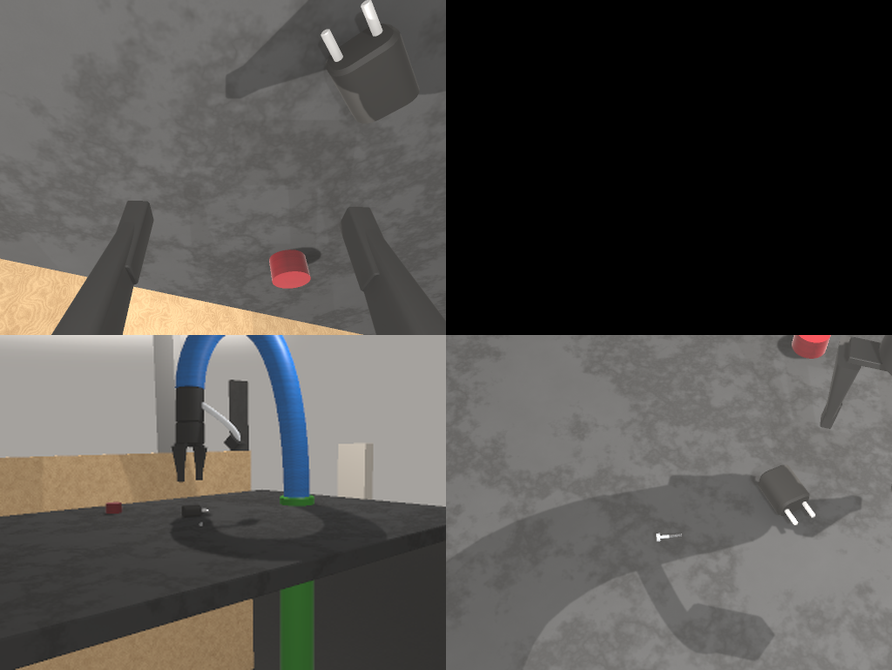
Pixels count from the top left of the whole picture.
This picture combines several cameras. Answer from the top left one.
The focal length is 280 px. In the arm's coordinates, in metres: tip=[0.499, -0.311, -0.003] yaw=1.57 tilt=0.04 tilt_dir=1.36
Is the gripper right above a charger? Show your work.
Charger: pixel (372, 70)
Where the gripper would land: (237, 120)
Error right in the image ≈ 0.059 m
Error up in the image ≈ 0.044 m
Image right, in the arm's axes = (cos(yaw), sin(yaw)) = (cos(1.57), sin(1.57)) = (0.001, 1.000)
Image up, in the arm's axes = (-sin(yaw), cos(yaw)) = (-1.000, 0.001)
Move = error right * image right + error up * image up = 0.059 * (0.001, 1.000) + 0.044 * (-1.000, 0.001) = (-0.044, 0.059) m
New position = tip + move = (0.499, -0.311) + (-0.044, 0.059) = (0.455, -0.252) m
Length of the move = sqrt((-0.044)^2 + 0.059^2) = 0.074 m
Lined up (within 0.02 m)? 0.074 >= 0.02, so no
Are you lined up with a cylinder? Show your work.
Cylinder: pixel (289, 269)
Where the gripper would land: (237, 120)
Error right in the image ≈ 0.057 m
Error up in the image ≈ -0.158 m
Image right, in the arm's axes = (cos(yaw), sin(yaw)) = (cos(1.57), sin(1.57)) = (0.001, 1.000)
Image up, in the arm's axes = (-sin(yaw), cos(yaw)) = (-1.000, 0.001)
Move = error right * image right + error up * image up = 0.057 * (0.001, 1.000) + (-0.158) * (-1.000, 0.001) = (0.158, 0.057) m
New position = tip + move = (0.499, -0.311) + (0.158, 0.057) = (0.657, -0.254) m
Length of the move = sqrt(0.158^2 + 0.057^2) = 0.168 m
Lined up (within 0.02 m)? 0.168 >= 0.02, so no
